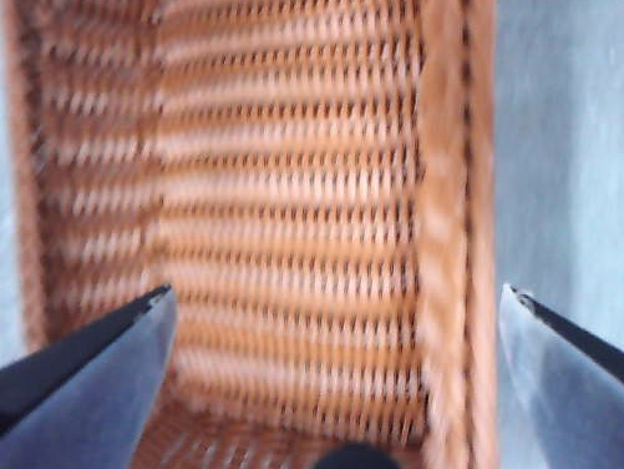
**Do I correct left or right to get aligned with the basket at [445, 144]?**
Right.

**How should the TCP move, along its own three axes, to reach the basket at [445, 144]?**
Right 3.0cm, up 2.4cm, forward 5.1cm.

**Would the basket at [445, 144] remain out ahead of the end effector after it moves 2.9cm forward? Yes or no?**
Yes.

